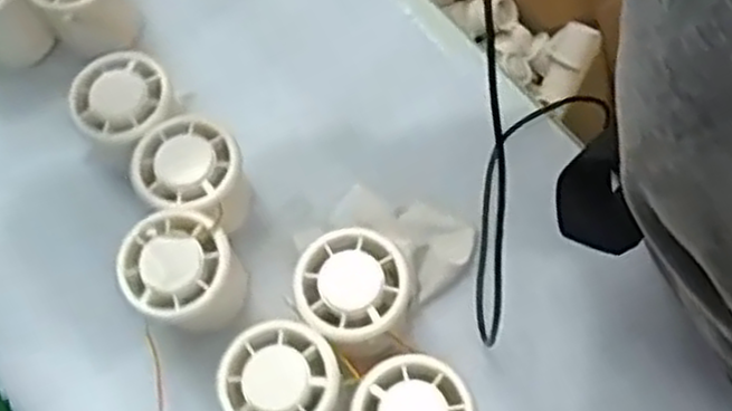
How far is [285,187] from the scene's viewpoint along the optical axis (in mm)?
499

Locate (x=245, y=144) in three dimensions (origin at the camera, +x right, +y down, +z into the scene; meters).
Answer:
(-0.073, -0.037, 0.516)

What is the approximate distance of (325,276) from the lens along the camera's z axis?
411mm

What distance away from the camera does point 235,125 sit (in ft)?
1.711

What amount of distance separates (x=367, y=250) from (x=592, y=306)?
0.131 meters

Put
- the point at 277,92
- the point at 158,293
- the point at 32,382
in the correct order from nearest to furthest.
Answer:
the point at 158,293 < the point at 32,382 < the point at 277,92

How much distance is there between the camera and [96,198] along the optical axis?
49.2cm

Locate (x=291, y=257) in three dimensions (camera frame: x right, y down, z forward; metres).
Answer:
(-0.042, 0.029, 0.474)

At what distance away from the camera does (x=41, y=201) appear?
0.498m

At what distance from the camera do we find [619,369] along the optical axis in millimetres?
441

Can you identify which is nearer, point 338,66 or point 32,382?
point 32,382

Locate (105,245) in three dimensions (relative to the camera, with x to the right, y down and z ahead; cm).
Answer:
(-14.7, 2.2, 48.4)

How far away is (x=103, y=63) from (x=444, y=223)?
0.687ft

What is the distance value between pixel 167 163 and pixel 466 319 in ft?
0.589

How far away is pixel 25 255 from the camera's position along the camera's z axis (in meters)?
0.485

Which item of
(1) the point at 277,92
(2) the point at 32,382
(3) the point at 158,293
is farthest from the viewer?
(1) the point at 277,92

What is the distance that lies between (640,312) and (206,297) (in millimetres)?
228

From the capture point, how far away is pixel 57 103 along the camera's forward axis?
526 mm

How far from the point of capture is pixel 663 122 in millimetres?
208

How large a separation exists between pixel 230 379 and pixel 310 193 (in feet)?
0.447

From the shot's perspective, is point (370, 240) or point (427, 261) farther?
point (427, 261)

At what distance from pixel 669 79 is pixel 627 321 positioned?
10.63 inches

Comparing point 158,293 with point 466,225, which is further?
point 466,225
